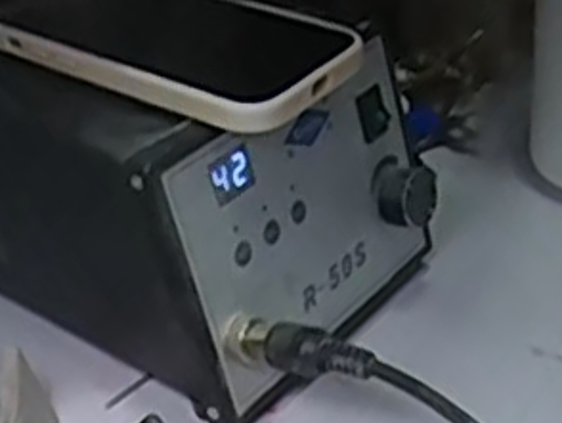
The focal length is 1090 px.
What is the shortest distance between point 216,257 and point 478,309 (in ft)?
0.445

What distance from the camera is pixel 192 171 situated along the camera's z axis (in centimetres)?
37.3

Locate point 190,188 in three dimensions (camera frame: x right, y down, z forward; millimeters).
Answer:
(-31, -8, 372)

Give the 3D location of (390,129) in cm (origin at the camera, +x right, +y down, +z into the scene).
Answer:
(4.5, -3.4, 45.4)

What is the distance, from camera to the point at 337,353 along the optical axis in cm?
36.3

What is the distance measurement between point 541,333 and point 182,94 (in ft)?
0.604

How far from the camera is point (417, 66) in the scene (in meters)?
0.566

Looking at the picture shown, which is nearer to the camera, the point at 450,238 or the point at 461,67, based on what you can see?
the point at 450,238

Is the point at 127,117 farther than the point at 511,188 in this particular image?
No

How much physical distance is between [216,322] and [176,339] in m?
0.019

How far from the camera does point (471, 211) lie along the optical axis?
0.525 meters

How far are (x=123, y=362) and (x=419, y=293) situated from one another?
0.133 meters

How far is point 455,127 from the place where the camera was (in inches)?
23.54

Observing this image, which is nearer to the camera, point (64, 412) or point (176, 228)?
point (176, 228)

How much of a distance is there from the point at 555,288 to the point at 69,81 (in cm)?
22.2

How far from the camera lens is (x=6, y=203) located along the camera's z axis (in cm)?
42.6

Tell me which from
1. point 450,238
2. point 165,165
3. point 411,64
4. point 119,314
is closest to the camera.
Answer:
point 165,165

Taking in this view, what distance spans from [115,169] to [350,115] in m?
0.111

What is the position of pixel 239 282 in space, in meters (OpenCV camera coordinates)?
(-0.015, 0.025, 0.393)

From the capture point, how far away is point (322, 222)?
0.428 meters

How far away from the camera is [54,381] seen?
0.431m

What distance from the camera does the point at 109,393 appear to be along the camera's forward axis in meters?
0.426

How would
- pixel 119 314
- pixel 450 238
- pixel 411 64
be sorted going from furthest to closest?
1. pixel 411 64
2. pixel 450 238
3. pixel 119 314
